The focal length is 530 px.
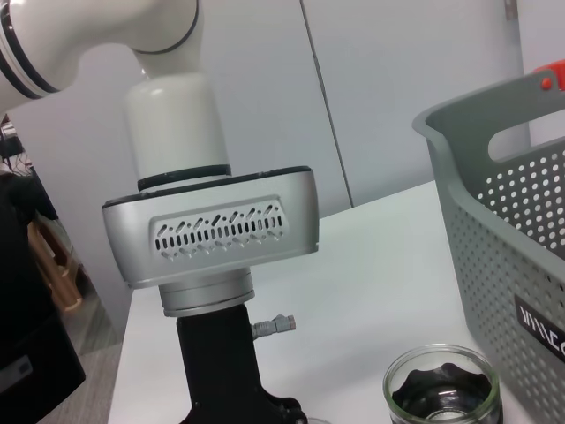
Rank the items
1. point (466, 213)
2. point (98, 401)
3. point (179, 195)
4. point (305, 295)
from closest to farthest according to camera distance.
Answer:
1. point (179, 195)
2. point (466, 213)
3. point (305, 295)
4. point (98, 401)

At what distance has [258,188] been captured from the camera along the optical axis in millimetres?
286

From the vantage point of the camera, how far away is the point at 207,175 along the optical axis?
317 mm

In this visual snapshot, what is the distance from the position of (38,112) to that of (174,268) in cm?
50.7

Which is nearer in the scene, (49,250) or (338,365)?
(338,365)

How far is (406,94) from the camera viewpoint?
749 millimetres

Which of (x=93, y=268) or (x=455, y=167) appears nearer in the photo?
(x=455, y=167)

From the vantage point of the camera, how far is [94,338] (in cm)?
218.8

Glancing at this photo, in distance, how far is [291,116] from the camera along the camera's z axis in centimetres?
73.8

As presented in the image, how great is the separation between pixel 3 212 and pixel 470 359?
53.8cm

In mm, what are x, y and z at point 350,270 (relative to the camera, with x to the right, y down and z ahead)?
(70, 63, 607)

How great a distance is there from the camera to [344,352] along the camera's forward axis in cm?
48.6

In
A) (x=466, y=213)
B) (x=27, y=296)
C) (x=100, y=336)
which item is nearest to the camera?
(x=466, y=213)

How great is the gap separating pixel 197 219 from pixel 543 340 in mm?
202

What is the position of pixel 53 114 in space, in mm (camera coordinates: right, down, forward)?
(-301, -129, 693)

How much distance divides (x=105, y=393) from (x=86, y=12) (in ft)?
5.786

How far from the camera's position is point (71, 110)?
694 mm

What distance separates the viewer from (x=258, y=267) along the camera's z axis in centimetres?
68.0

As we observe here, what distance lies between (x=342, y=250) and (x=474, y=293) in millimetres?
268

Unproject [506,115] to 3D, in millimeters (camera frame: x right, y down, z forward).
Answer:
(175, -80, 434)

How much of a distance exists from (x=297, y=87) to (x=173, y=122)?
1.431 ft

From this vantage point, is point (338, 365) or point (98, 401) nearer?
point (338, 365)

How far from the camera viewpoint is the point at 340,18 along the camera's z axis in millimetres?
695
